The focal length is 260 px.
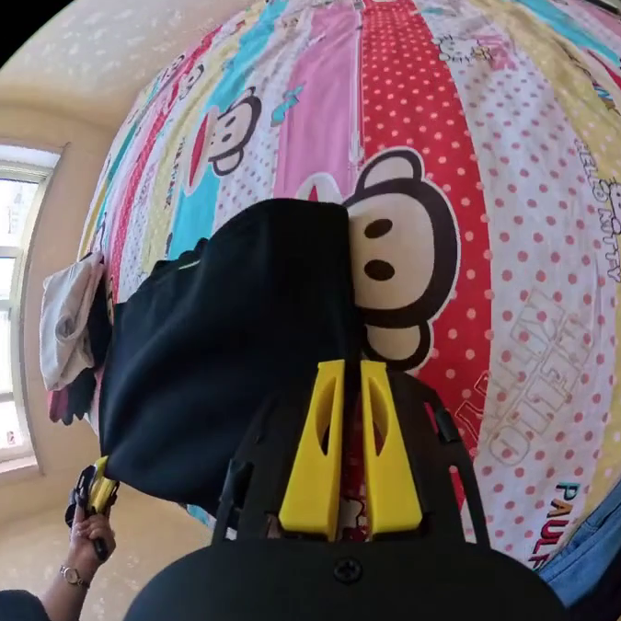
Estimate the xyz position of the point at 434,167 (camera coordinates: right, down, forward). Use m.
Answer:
(0.113, -0.144, 0.218)

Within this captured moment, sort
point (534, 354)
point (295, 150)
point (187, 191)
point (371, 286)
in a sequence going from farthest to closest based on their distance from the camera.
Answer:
point (187, 191) > point (295, 150) > point (371, 286) > point (534, 354)

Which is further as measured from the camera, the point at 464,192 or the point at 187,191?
the point at 187,191

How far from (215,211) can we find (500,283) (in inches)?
15.77

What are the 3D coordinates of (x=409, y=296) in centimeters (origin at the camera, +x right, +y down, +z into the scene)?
(8.6, -1.4, 21.6)

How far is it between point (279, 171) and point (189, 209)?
20.2cm

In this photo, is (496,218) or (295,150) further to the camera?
(295,150)

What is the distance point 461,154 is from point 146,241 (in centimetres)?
58.6

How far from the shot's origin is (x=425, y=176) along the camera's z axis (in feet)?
0.73

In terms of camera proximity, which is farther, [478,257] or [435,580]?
[478,257]

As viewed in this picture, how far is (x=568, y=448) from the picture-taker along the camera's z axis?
0.12 meters

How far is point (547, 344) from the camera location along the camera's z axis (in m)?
0.15

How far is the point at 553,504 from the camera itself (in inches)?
4.43

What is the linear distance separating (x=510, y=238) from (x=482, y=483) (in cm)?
21.3

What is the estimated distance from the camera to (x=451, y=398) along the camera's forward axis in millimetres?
184

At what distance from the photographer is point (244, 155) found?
0.39 meters

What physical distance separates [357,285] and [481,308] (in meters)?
0.11

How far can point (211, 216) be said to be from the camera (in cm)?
40.3

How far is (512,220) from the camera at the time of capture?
176mm

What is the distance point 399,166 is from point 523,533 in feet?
1.23

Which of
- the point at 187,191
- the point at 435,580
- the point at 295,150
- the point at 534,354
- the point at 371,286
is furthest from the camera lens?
the point at 187,191

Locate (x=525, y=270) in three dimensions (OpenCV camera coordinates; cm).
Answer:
(17.3, -4.4, 16.7)

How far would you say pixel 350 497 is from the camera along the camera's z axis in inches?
7.76
